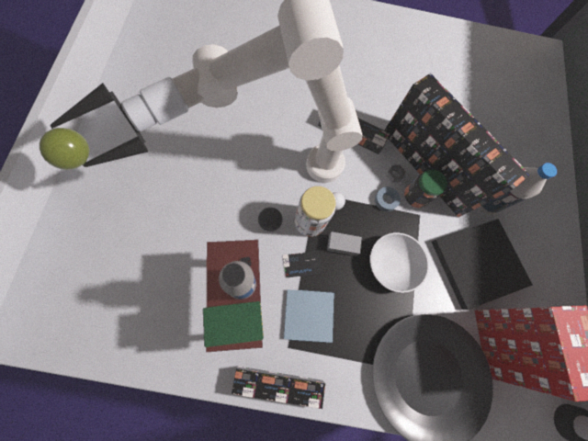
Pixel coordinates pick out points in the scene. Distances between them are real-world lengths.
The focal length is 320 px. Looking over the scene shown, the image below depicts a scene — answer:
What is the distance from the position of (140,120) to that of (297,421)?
4.765 feet

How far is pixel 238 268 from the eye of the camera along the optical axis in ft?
1.437

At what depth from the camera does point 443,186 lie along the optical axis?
0.729 m

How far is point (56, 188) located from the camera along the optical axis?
2.474ft

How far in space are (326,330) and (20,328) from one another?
0.632 m

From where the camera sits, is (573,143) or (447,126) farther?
(573,143)

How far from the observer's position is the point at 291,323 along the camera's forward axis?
0.699m

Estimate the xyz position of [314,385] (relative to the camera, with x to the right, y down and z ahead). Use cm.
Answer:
(4.1, 32.6, 64.1)

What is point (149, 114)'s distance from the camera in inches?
21.62

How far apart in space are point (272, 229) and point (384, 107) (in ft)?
1.559

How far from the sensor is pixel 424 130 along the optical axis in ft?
2.415

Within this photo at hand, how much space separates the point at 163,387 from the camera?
65.4cm

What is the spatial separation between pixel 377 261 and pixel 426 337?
0.196 metres

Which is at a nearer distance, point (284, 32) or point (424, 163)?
point (284, 32)

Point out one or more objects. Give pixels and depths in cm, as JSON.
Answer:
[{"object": "card", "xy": [302, 264], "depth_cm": 74.7}, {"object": "jar", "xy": [314, 210], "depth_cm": 63.7}, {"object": "ball", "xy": [270, 219], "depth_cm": 71.6}, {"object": "nut", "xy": [398, 170], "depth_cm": 82.8}]

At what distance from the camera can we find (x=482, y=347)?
721 millimetres

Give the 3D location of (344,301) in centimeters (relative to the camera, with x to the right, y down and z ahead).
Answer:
(11.3, 18.3, 73.1)

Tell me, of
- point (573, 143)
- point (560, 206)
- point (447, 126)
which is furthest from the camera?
point (573, 143)
